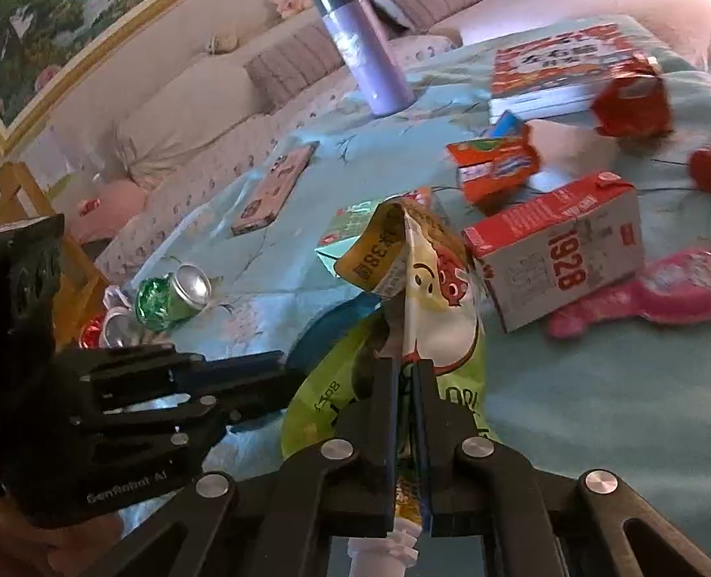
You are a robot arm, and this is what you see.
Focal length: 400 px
The distance from the camera to the surface at column 362, row 426 is 0.1 metres.
Weighing the surface at column 555, row 555 against the surface at column 178, row 67 for camera distance, the nearer is the surface at column 555, row 555.
Of the surface at column 311, row 55 and the surface at column 299, row 293, the camera is farther from the surface at column 311, row 55.
The surface at column 185, row 184 has a depth from the camera of 1.5 metres.
The surface at column 185, row 184 and the surface at column 311, row 55 sit about 0.8 metres from each other.
